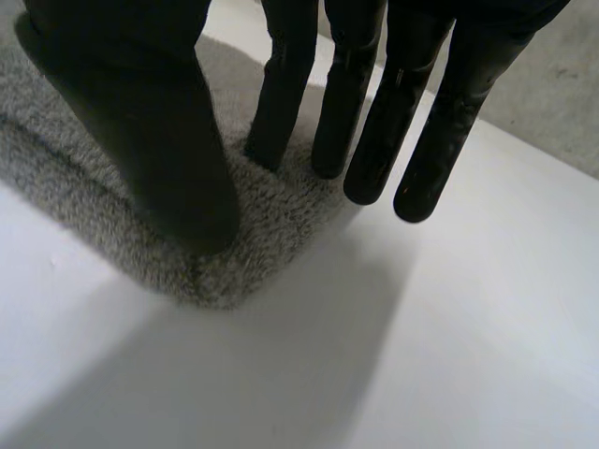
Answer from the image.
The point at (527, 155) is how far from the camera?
approx. 22.0 inches
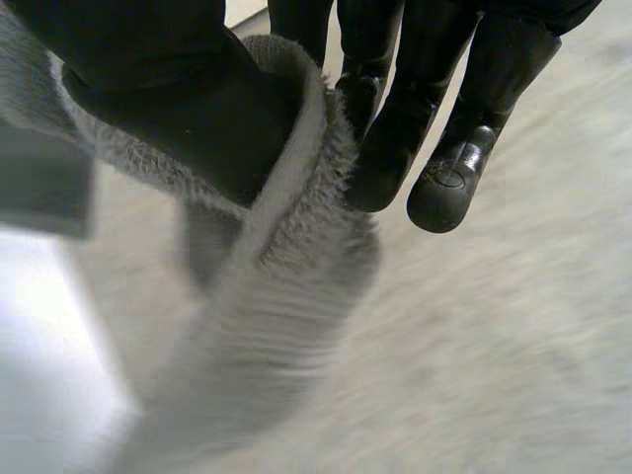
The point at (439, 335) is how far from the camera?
approx. 22.9 inches
